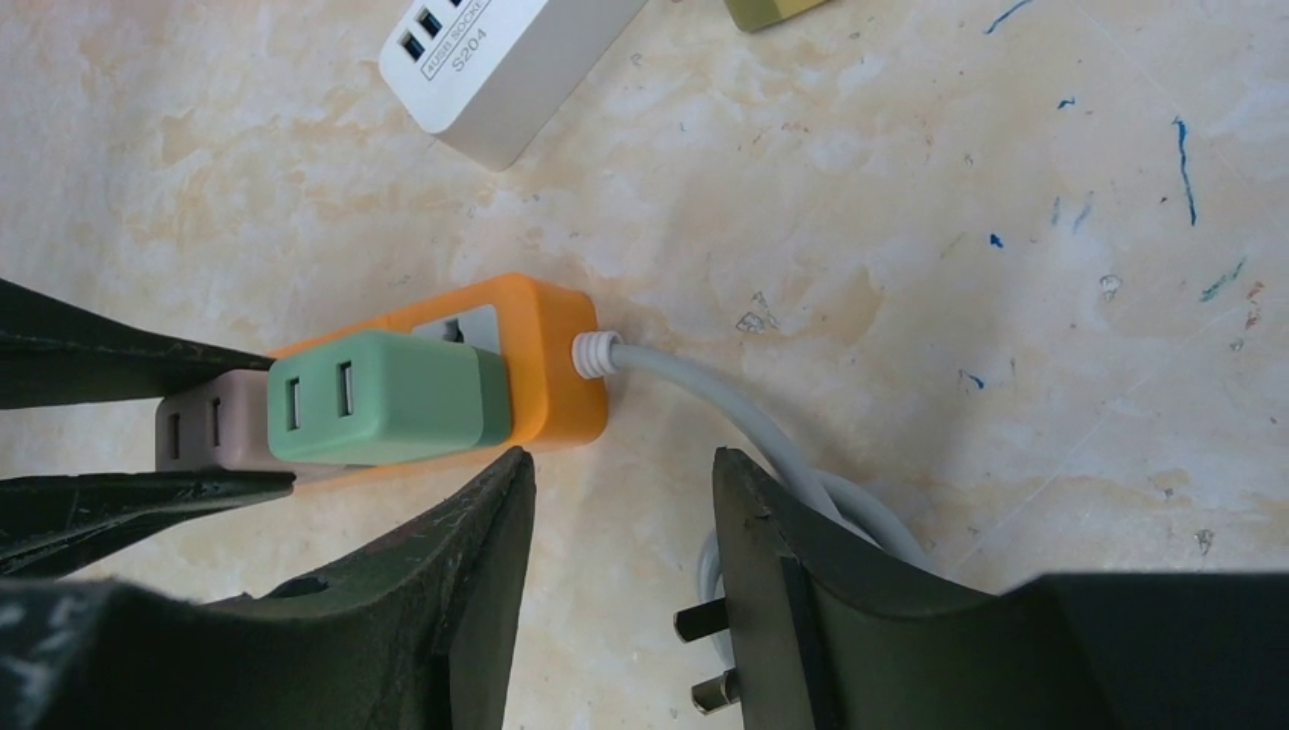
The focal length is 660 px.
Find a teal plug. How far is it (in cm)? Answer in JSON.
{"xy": [386, 396], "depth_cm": 14.1}
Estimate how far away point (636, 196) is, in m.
0.205
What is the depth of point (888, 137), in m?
0.172
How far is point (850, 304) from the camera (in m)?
0.172
